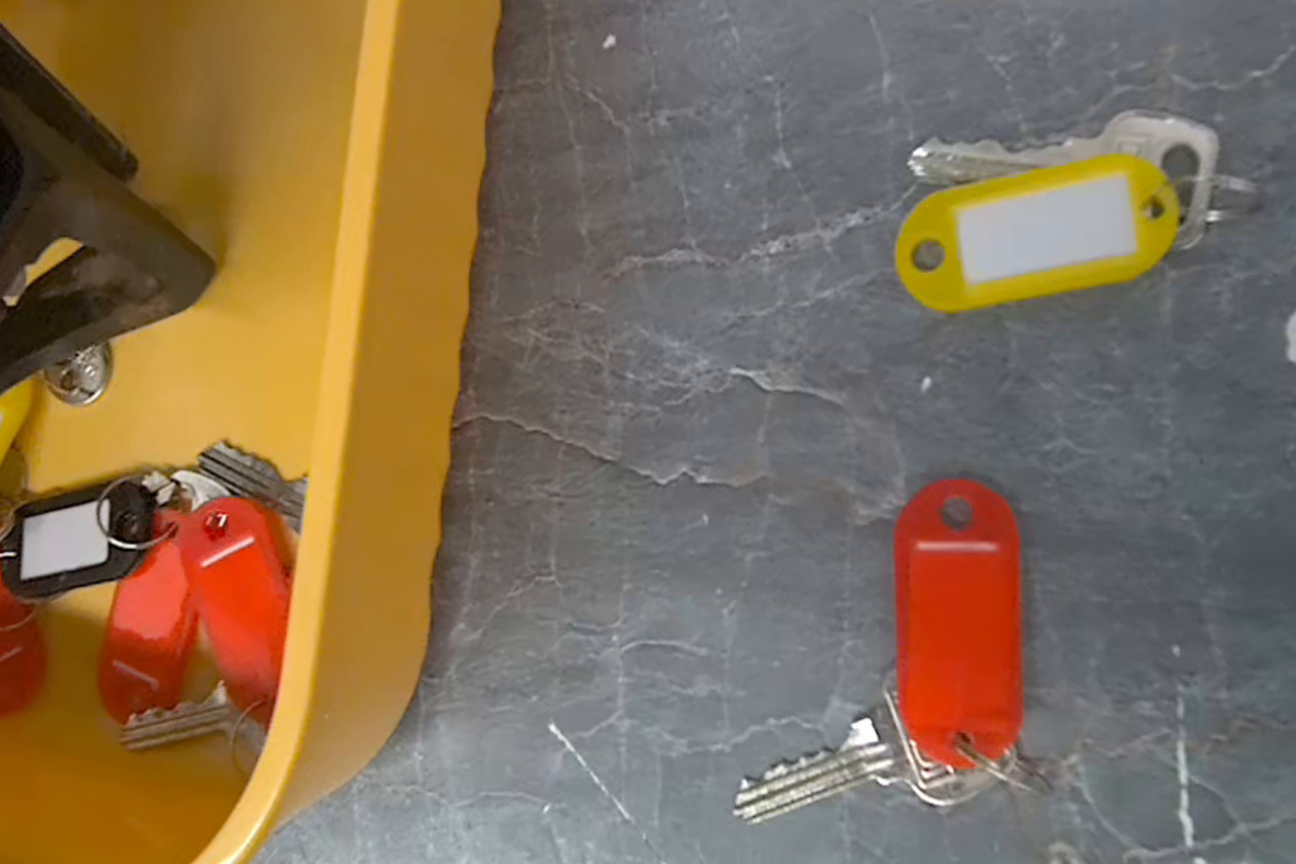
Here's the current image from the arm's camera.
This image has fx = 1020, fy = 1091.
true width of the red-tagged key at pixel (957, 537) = 22 mm.
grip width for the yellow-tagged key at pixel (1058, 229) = 22 mm.
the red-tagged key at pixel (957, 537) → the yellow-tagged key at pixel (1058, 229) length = 57 mm.
